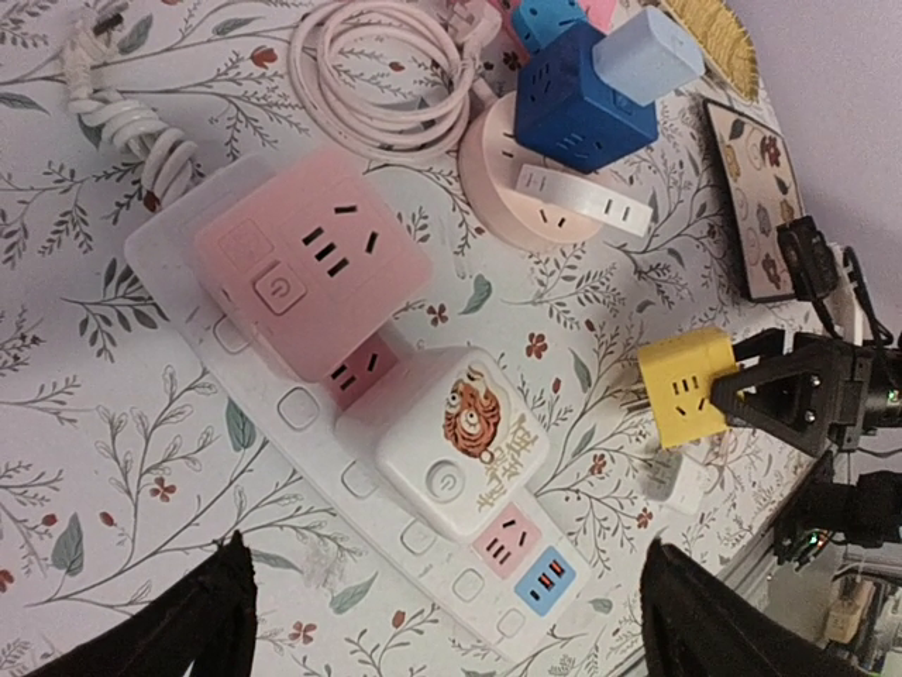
Q1. Suppose a light puff of air blows the tiger cube at x=446, y=429 slightly toward the camera's right. Do the tiger cube at x=446, y=429 and the yellow cube socket end up further apart or closer together?
A1. Closer together.

Q2. Would light from a torch held at the tiger cube at x=446, y=429 have to travel left or right across the picture to reach the yellow cube socket?
A2. Right.

Q3. A time-of-flight sensor at the camera times light round trips. Which gives the longer round trip: the tiger cube at x=446, y=429 or the yellow cube socket?
A3. The yellow cube socket.

